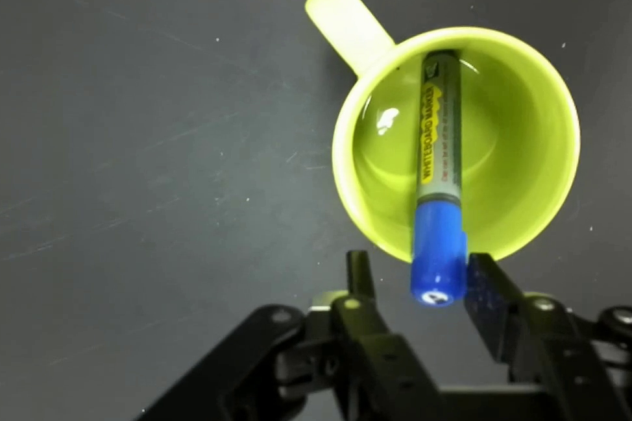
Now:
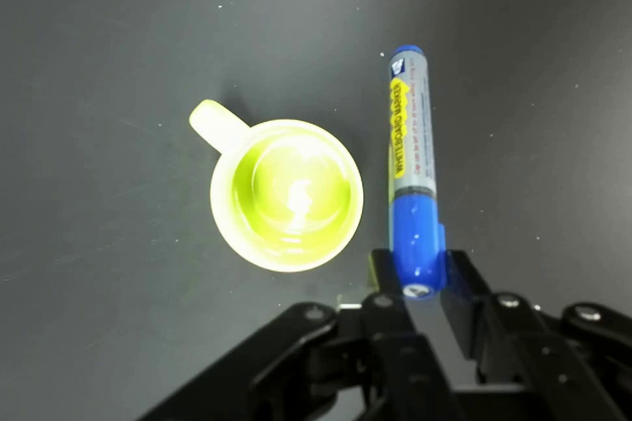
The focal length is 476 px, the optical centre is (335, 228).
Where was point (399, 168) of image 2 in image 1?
moved
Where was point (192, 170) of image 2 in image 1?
[263, 102]
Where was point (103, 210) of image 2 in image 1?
[150, 161]
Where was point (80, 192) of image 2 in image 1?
[118, 137]
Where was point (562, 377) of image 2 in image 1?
on the gripper
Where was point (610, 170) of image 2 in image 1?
out of view
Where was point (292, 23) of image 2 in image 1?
out of view
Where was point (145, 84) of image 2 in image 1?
out of view
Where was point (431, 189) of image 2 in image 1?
moved
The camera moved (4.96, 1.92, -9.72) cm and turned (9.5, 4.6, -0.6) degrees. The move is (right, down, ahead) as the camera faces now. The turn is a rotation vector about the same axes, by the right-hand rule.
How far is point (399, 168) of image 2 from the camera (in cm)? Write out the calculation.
In image 1: it moved, so can't triangulate
Estimated depth: about 19.1 cm
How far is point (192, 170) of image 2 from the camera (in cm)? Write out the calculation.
In image 1: (263, 102)
Lens distortion: small
Without the rotation = (263, 102) rotated by (-9.5, -4.6, 0.6) degrees = (227, 181)
Disparity in x = 227 - 192 = 35 px
Pixels from centre = 227 - 335 = -108 px
Depth = (focal length * move right - pixels from centre * move ahead) / disparity = (476 * 4.96 - (-108) * (-9.72)) / 35 = (2360.96 - 1049.76) / 35 = 1311.2 / 35 = 37.5 cm
